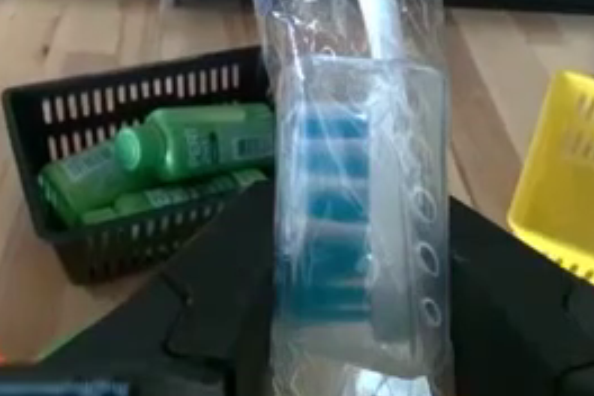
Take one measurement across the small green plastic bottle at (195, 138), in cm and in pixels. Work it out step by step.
True size: about 3.9 cm
Edge pixels: (193, 106), (198, 176)
Size in pixels = sqrt((198 - 193)^2 + (176 - 106)^2) = 70 px
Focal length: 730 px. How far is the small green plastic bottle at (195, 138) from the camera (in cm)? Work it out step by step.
Distance from the camera = focal length * true size / size in pixels = 730 * 3.9 / 70 = 40.7 cm
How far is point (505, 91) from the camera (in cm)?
53.1
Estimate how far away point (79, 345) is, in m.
0.06
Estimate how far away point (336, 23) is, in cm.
9.4
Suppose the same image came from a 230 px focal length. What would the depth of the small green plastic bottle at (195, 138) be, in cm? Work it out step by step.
Distance from the camera = focal length * true size / size in pixels = 230 * 3.9 / 70 = 12.8 cm
